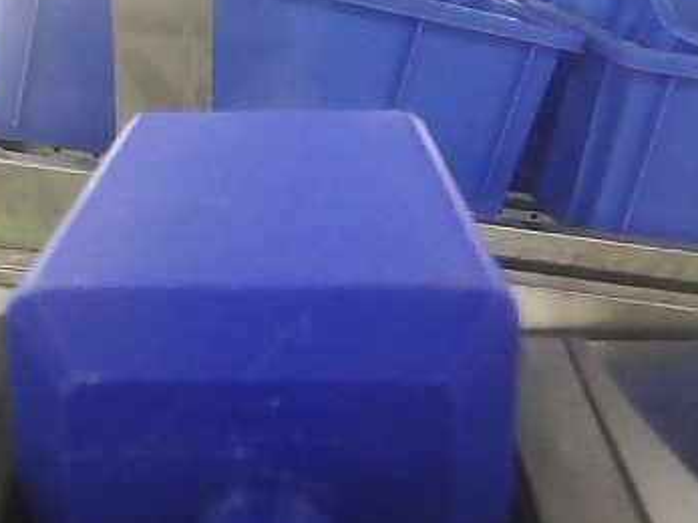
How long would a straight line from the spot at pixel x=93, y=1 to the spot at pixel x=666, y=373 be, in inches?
18.8 in
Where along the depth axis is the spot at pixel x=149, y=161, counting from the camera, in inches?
4.2 in
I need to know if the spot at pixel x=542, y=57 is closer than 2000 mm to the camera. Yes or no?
yes
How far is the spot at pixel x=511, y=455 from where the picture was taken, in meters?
0.088 m
